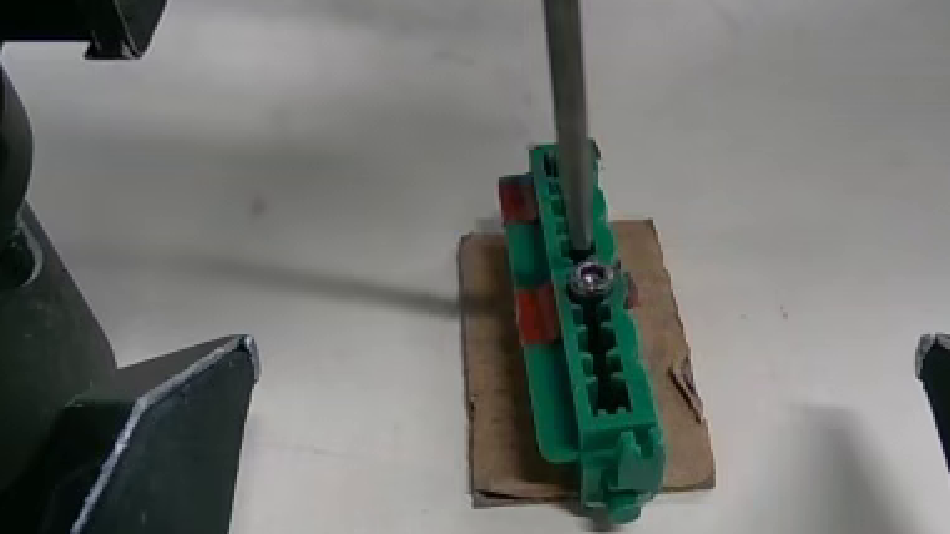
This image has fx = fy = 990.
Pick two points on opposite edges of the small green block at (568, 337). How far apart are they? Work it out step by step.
Real span ≈ 1.3 cm
Edge pixels: (523, 348), (632, 322)
Span in the image = √((632 - 523)² + (348 - 322)²) = 112 px
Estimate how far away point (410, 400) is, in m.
0.112
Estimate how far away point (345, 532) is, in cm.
10.3
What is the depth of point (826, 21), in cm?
15.2
